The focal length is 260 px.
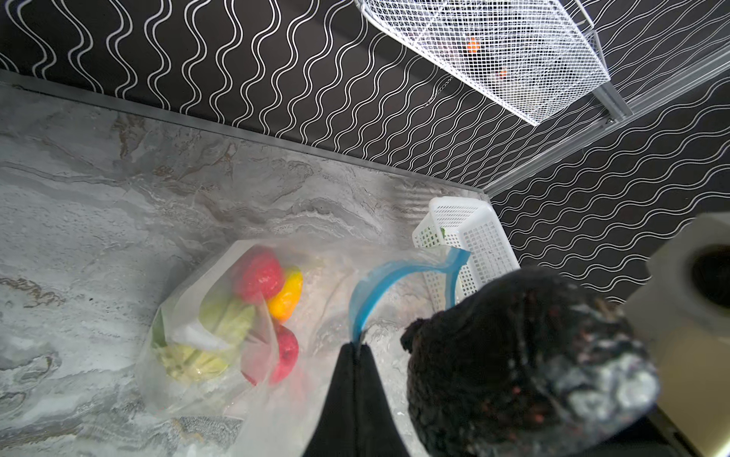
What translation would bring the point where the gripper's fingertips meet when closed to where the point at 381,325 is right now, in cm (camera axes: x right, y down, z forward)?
(4.4, 14.1, 37.7)

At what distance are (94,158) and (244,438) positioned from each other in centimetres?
38.1

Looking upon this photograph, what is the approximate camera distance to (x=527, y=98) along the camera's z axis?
0.383 meters

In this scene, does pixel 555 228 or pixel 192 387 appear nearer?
pixel 192 387

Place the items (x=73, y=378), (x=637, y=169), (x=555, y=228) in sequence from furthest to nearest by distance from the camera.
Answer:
1. (x=555, y=228)
2. (x=637, y=169)
3. (x=73, y=378)

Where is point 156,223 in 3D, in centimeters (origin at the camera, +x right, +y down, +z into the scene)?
(-27.2, 1.3, 34.2)

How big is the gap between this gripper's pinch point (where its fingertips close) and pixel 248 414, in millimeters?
310

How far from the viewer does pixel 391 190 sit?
0.643m

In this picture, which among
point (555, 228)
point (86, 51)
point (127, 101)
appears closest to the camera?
point (86, 51)

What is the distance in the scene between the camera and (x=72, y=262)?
0.932 feet

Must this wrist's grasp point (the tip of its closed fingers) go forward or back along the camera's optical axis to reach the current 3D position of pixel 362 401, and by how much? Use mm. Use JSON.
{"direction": "back", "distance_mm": 26}

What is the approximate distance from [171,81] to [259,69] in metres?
0.136

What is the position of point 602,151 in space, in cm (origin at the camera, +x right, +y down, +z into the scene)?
(69.6, -16.5, 72.4)

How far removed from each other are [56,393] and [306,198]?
363mm

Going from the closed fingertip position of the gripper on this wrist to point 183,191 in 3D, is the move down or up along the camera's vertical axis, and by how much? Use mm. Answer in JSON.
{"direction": "up", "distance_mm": 81}

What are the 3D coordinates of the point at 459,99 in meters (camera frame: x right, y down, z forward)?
(0.222, -0.234, 0.559)

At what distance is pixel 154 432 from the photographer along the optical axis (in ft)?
0.880

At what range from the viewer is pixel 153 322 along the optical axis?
291 mm

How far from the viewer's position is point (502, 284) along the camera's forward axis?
7.9 cm

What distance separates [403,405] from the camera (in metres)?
0.431

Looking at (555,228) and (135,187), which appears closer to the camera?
(135,187)

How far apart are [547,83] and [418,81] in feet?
0.705

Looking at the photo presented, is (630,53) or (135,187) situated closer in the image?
(135,187)

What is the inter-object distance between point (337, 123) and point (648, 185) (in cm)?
78.9

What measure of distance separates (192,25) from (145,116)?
6.19 inches

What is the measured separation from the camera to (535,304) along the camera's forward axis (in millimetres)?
69

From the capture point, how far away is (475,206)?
0.649 meters
